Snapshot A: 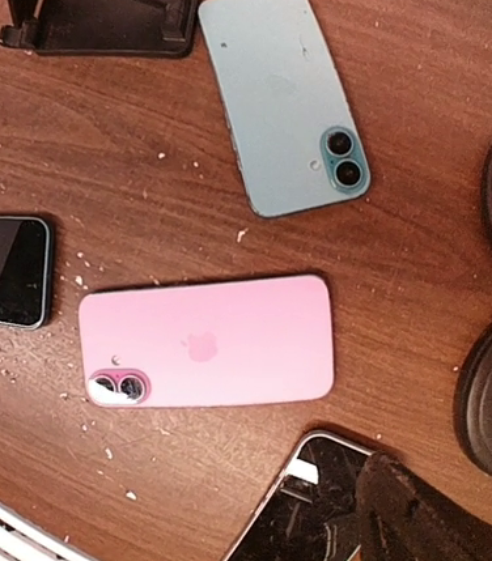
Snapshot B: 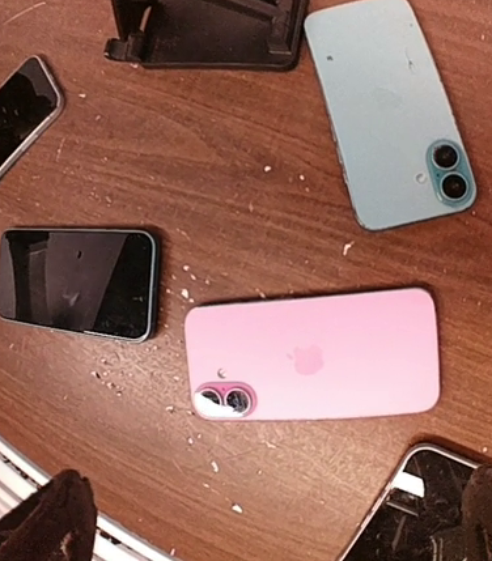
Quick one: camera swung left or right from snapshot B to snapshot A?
right
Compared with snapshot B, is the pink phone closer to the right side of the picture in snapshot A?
no
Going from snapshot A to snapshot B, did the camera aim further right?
no
